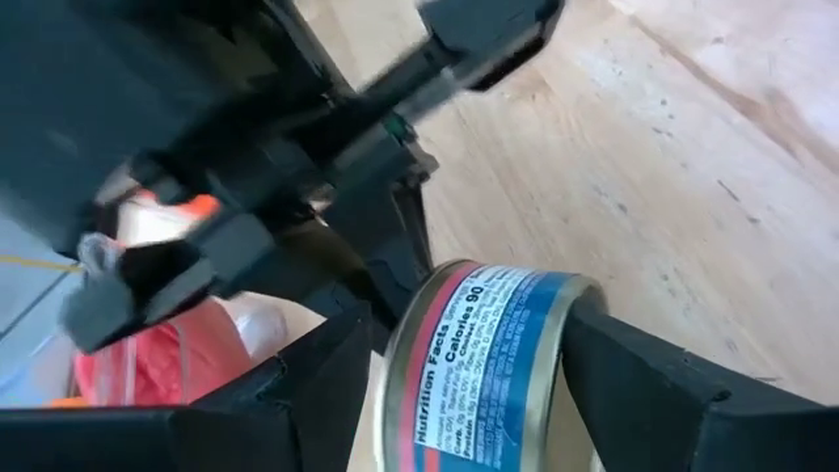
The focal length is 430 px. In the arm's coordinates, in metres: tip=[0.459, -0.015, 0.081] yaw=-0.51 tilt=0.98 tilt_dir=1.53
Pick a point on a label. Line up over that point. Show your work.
Label: pixel (462, 354)
Spot straight below the gripper: (462, 314)
Gap right in the picture ≈ 0.001 m
Gap up in the picture ≈ -0.011 m
Picture right, in the arm's axes = (cos(yaw), sin(yaw)) = (cos(-0.51), sin(-0.51)) = (0.873, -0.488)
Picture up, in the arm's axes = (-sin(yaw), cos(yaw)) = (0.488, 0.873)
Move = gap right * picture right + gap up * picture up = 0.001 * (0.873, -0.488) + (-0.011) * (0.488, 0.873) = (-0.004, -0.010) m
Goal = tip + move = (0.459, -0.015) + (-0.004, -0.010) = (0.455, -0.025) m
Length of the move = sqrt((-0.004)^2 + (-0.010)^2) = 0.011 m
Lined up already (within 0.02 m)? 0.011 < 0.02, so yes
